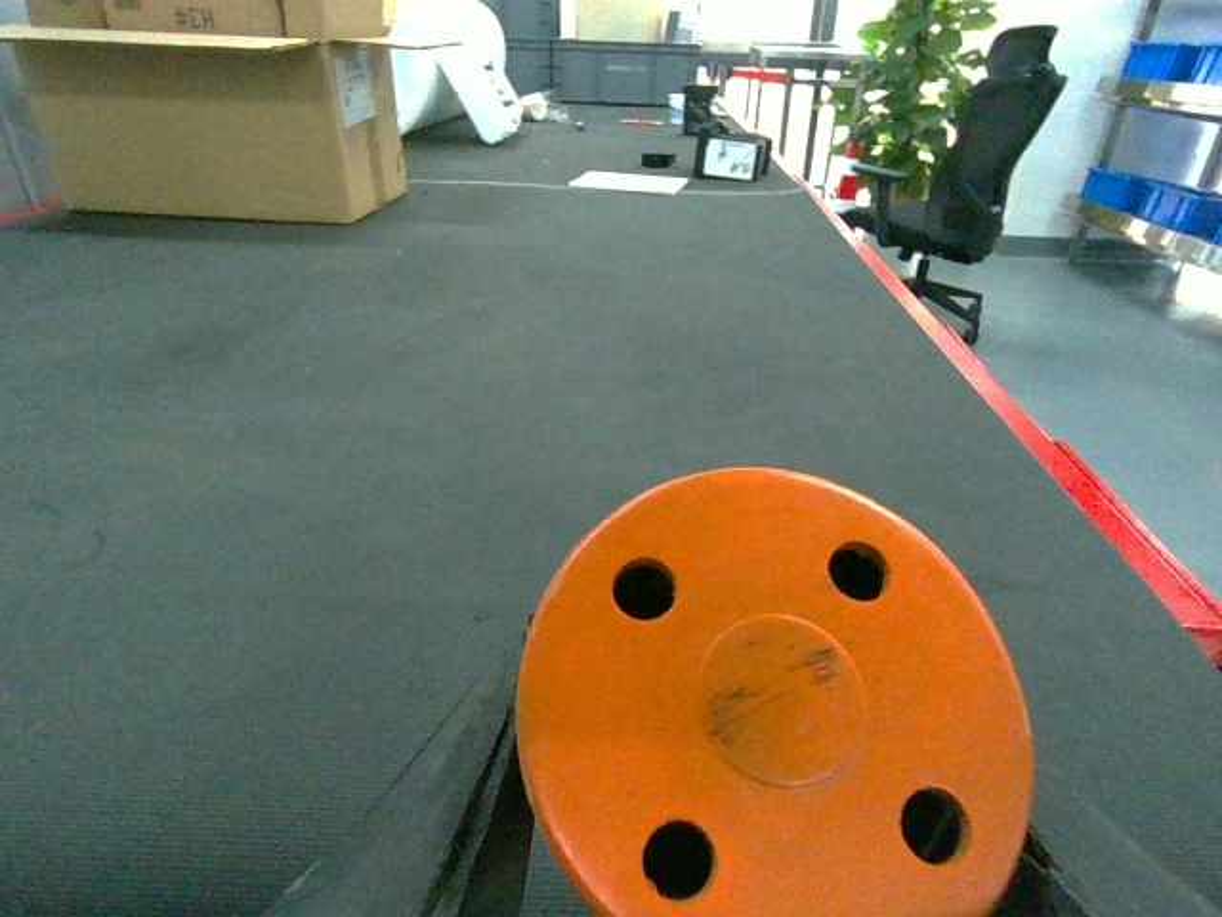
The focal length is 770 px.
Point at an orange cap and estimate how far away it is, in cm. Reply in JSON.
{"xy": [774, 698], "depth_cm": 6.8}
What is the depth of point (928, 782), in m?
0.066
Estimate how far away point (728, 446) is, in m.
0.610
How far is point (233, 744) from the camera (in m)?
0.347
